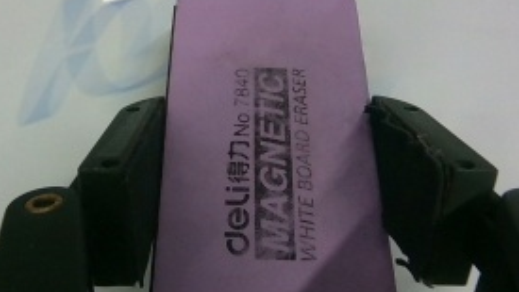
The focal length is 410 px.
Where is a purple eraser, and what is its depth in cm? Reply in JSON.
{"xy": [274, 260], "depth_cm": 7.7}
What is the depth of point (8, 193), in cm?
12.6
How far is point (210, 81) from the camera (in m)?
0.093
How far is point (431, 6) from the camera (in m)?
0.148
